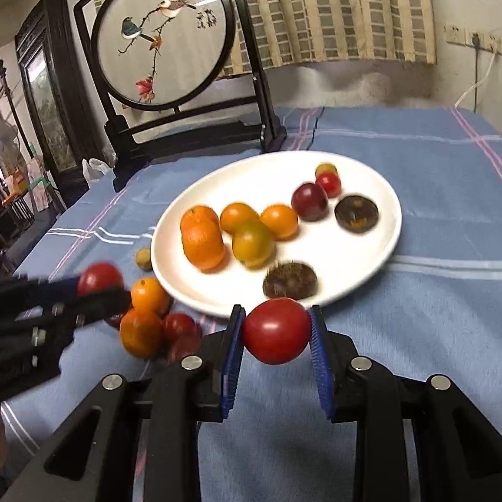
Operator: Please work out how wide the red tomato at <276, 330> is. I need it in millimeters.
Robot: 30
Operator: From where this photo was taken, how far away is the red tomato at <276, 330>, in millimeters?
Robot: 103
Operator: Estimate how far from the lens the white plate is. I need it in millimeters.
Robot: 237
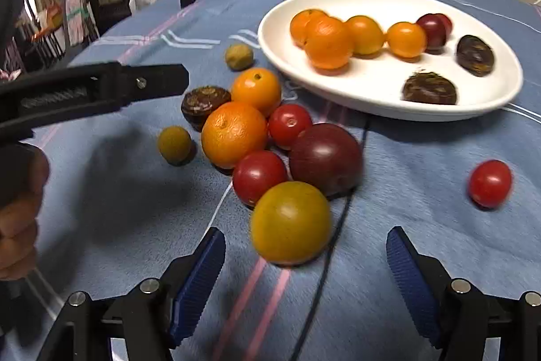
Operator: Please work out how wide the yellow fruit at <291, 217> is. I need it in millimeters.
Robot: 37
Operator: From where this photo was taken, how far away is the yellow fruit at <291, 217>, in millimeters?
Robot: 114
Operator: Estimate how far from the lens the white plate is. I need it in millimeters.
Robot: 210
